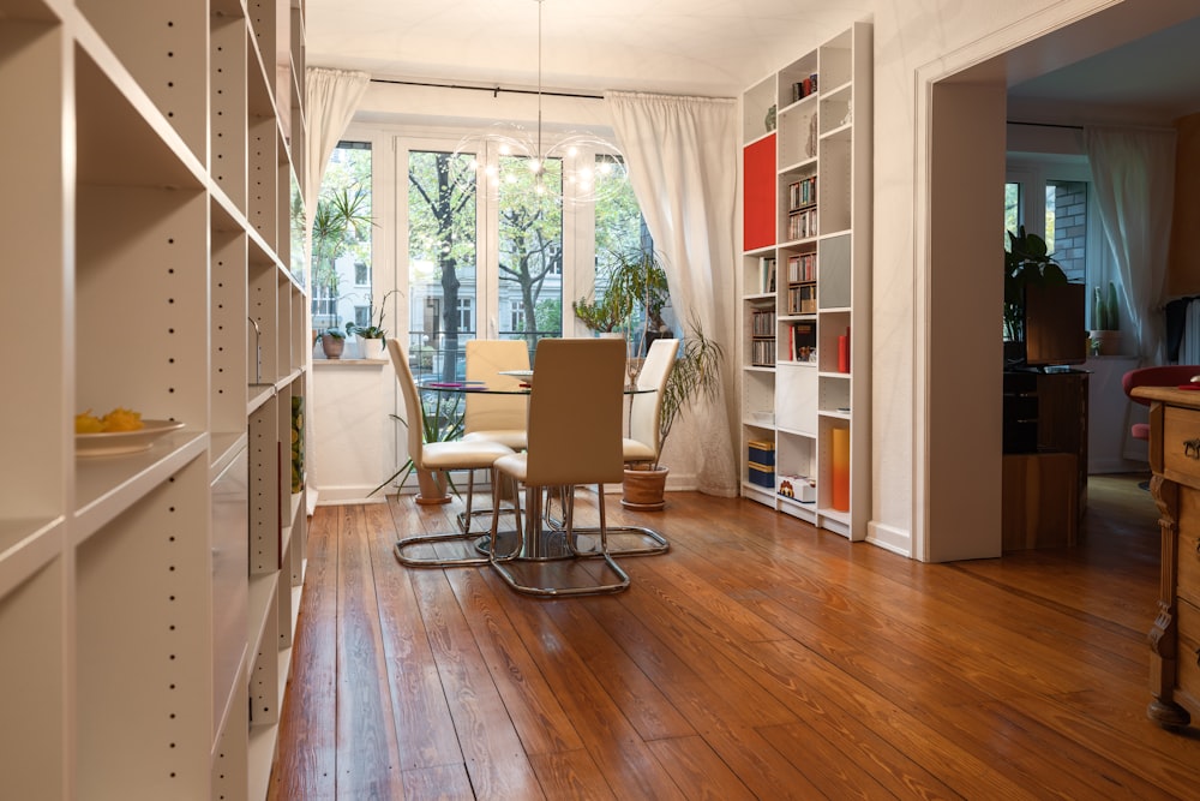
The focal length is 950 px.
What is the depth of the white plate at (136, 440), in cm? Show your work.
Endpoints: (75, 449), (184, 426)
Real size ≈ 10.7 cm
Size in the image = sqrt((184 - 75)^2 + (449 - 426)^2) = 111 px
Depth = focal length * real size / size in the image = 950 * 10.7 / 111 = 91.6 cm
